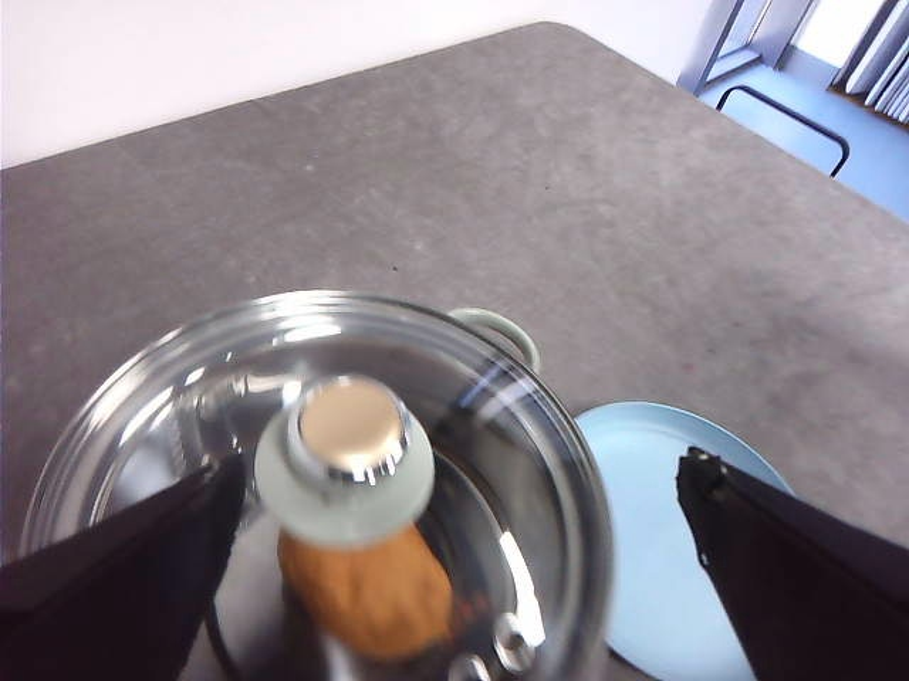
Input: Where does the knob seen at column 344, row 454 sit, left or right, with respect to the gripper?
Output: left
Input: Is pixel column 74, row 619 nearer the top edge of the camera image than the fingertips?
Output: no
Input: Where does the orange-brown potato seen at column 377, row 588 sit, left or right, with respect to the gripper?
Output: left
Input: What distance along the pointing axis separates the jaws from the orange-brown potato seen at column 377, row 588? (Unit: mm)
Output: 122
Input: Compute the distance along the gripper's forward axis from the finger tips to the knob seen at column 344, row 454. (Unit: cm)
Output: 9.4
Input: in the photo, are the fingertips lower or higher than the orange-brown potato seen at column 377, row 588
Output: higher
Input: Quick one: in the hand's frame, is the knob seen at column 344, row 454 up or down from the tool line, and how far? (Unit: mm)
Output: down by 52
